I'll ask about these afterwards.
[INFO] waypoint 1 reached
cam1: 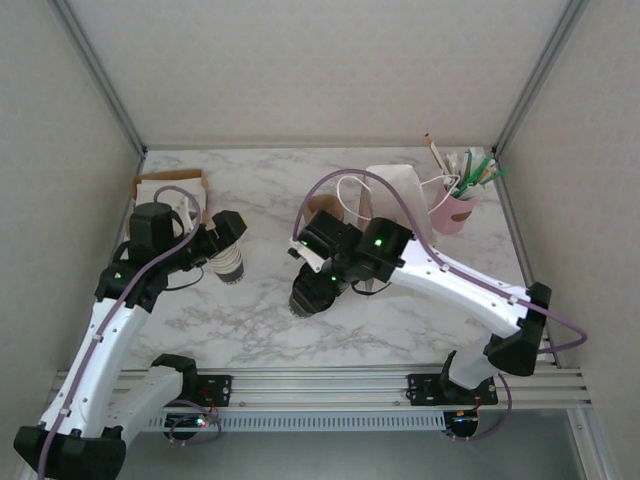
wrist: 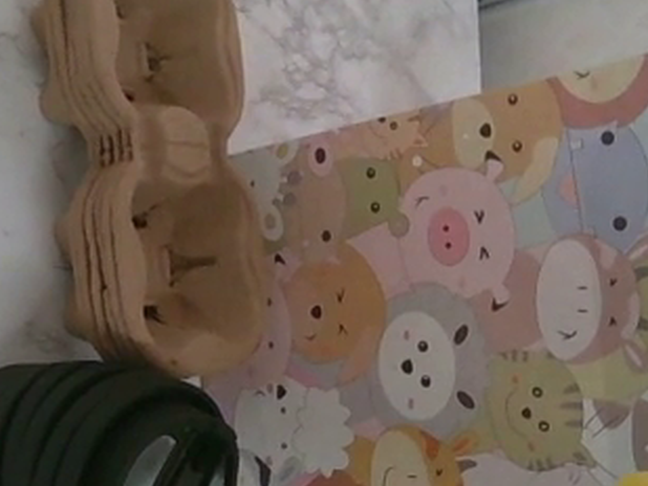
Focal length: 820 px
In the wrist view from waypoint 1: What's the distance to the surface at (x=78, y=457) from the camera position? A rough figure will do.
~11 inches.
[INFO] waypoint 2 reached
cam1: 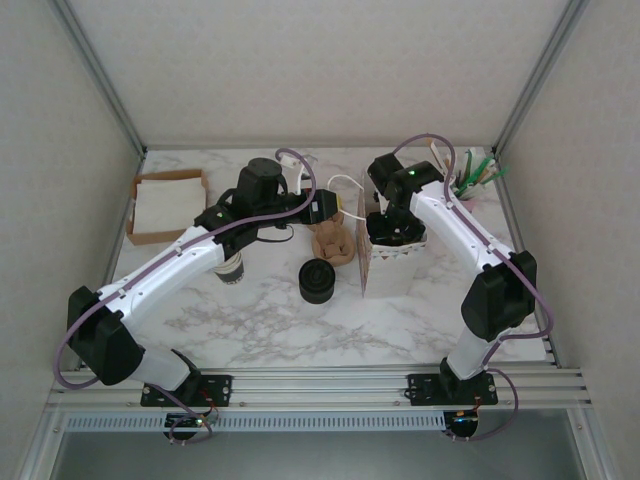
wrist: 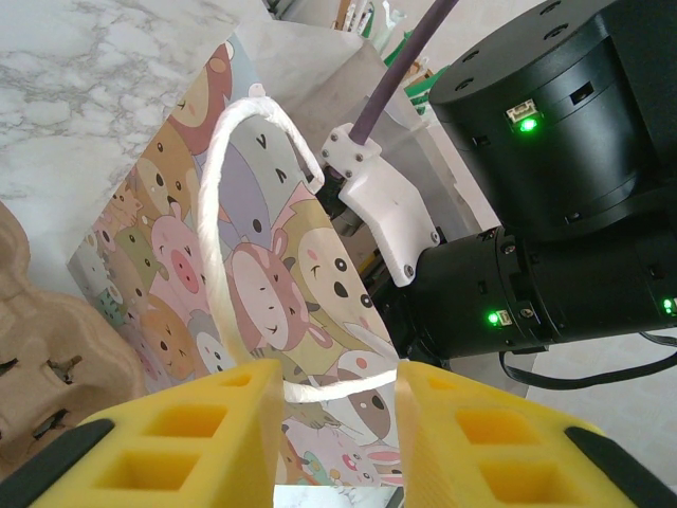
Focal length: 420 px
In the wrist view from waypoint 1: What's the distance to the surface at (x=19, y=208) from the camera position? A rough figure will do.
~15 inches.
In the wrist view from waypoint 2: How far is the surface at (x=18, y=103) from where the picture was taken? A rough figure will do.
~14 inches.
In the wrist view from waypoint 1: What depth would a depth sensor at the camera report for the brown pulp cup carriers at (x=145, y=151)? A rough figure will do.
~15 inches.
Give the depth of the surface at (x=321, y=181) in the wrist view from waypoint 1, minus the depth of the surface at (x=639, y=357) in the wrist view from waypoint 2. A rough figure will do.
-6 inches.
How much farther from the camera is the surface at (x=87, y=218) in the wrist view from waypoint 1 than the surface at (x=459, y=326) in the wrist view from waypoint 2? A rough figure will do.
7 inches.
